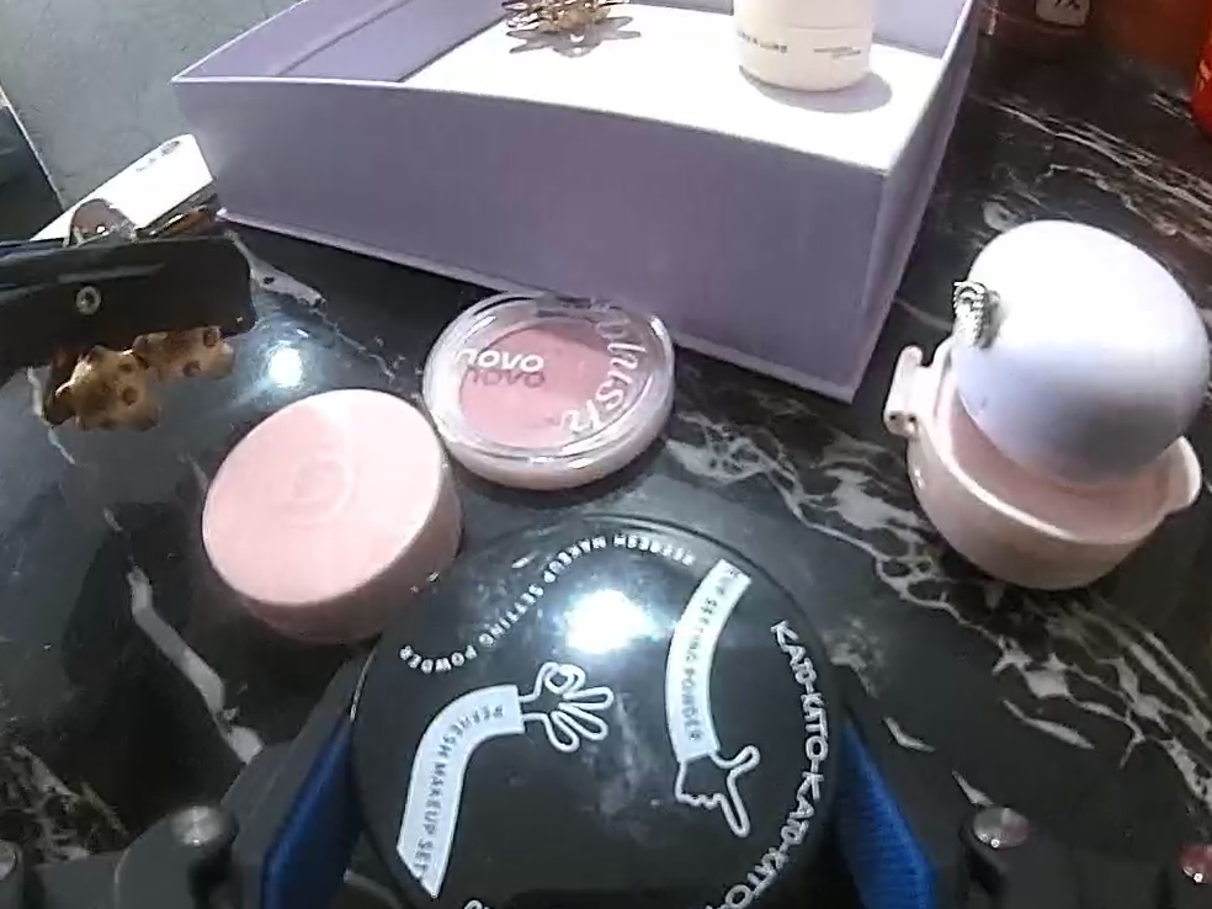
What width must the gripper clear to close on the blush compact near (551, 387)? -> Around 0.057 m
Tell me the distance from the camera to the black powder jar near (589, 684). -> Around 0.099 m
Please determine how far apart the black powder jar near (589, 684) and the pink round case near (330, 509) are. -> Around 0.063 m
